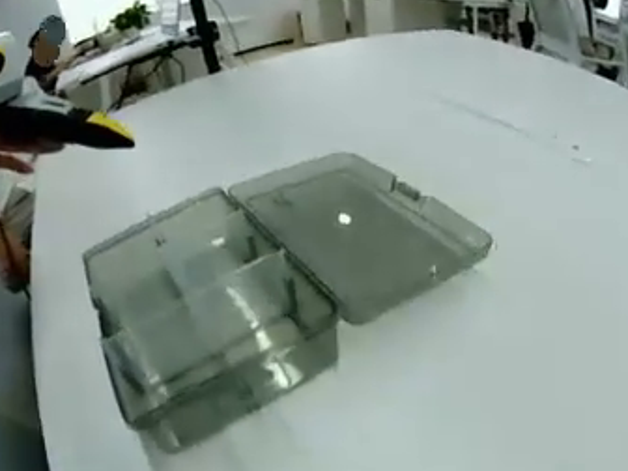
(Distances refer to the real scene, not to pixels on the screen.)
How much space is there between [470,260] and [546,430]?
10.8 cm

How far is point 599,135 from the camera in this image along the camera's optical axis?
445mm

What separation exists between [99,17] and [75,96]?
224.9cm

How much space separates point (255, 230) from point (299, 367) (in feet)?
0.347

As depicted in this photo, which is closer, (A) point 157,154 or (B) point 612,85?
(A) point 157,154

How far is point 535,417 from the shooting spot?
0.552 ft

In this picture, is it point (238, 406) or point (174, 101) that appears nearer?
point (238, 406)

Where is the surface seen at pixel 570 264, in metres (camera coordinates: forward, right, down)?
(0.254, 0.193, 0.012)

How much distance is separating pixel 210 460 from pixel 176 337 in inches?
2.87

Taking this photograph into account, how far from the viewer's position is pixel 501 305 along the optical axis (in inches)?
9.09

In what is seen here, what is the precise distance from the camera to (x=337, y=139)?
44.4 cm

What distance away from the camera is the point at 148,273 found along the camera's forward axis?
0.290 meters

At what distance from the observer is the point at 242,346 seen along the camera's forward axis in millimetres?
227

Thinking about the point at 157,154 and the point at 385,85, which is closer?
the point at 157,154

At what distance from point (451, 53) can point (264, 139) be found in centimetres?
58.1

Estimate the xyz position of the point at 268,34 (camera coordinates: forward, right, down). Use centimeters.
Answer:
(456.3, -56.6, -259.5)

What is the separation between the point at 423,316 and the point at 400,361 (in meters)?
0.036

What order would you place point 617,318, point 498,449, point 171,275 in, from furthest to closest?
point 171,275, point 617,318, point 498,449

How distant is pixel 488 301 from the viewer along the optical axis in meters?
0.235

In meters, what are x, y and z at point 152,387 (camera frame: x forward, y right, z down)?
(0.208, -0.097, 0.086)

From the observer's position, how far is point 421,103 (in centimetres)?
52.3

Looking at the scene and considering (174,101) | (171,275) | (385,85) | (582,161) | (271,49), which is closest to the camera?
(171,275)

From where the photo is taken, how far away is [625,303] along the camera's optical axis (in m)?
0.218
